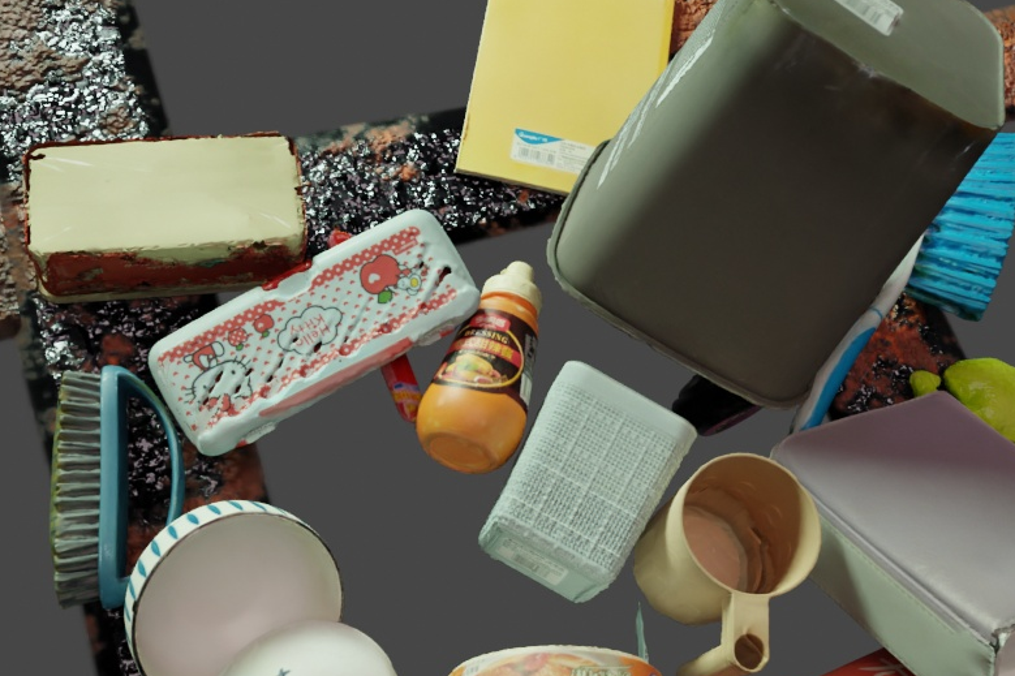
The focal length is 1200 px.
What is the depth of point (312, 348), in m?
0.71
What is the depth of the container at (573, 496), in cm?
72.3
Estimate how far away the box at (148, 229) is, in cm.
74.9
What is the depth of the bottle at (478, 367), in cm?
76.4
